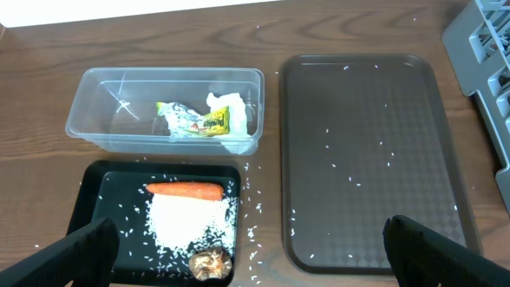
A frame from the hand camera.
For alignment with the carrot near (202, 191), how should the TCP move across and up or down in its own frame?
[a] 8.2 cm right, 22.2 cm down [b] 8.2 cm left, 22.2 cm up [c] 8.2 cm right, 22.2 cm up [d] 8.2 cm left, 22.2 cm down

[d]

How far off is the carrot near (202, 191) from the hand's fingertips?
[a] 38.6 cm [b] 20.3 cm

[a]

